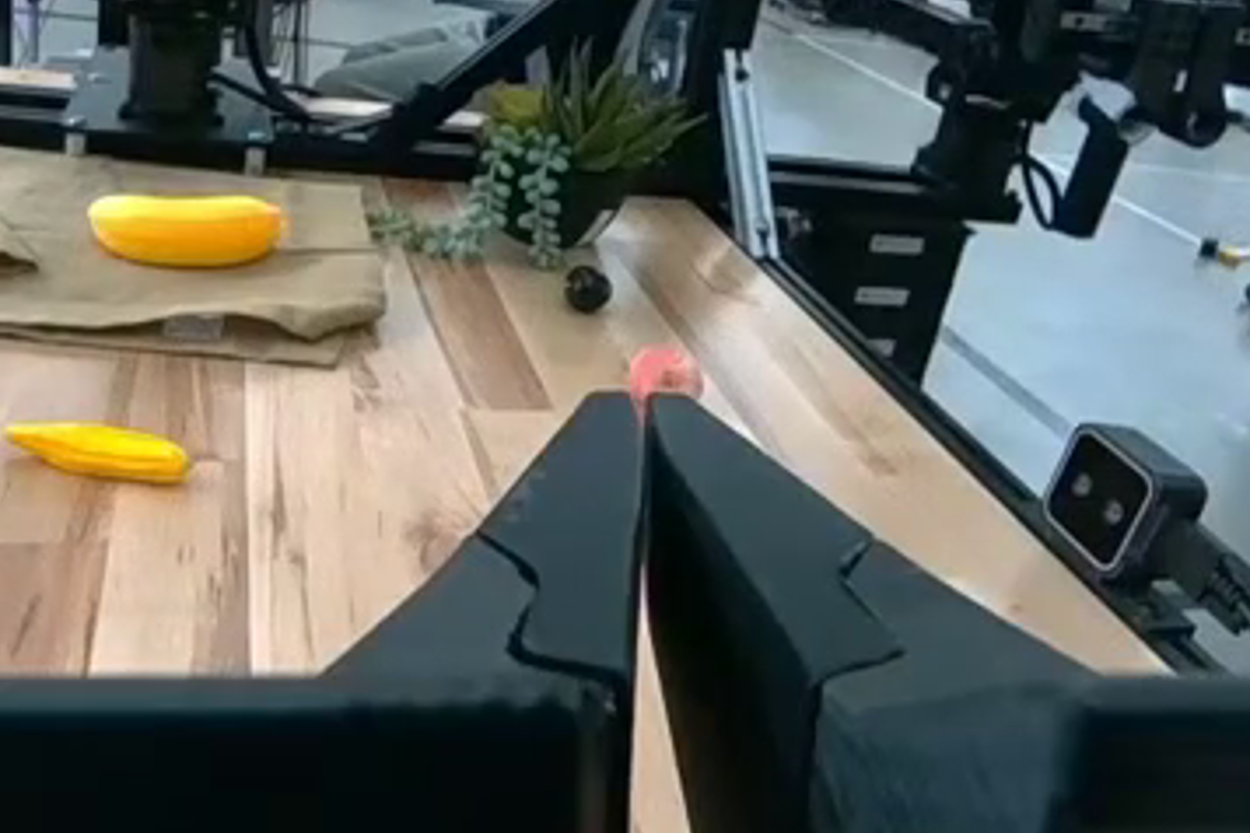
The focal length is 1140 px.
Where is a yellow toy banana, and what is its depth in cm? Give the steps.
Location: (82, 449)
Endpoints: (7, 439), (188, 462)
Apparent size = √((188 - 7)² + (462 - 439)²) = 182 px
Physical size ≈ 6.5 cm
Distance from the camera = focal length · physical size / apparent size = 1140 · 6.5 / 182 = 40.7 cm
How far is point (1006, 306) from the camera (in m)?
3.356
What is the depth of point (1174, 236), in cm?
434.3
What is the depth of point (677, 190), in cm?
81.6
